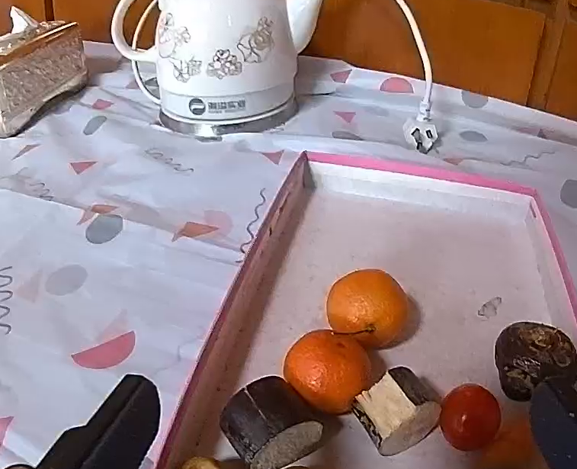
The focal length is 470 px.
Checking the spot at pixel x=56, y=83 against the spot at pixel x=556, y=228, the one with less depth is the spot at pixel x=556, y=228.
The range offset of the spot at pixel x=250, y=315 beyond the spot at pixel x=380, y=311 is 39 millimetres.
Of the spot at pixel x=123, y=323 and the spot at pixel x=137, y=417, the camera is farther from the spot at pixel x=123, y=323.
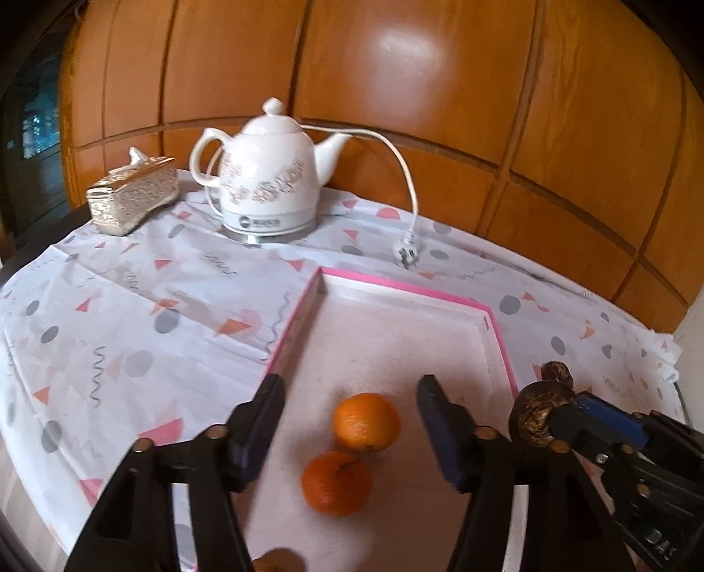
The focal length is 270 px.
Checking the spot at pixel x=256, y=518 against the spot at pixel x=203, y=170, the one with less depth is the spot at pixel x=256, y=518.
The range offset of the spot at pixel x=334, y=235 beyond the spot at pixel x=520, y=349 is 109 millimetres.
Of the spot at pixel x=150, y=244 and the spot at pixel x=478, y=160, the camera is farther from the spot at pixel x=478, y=160.
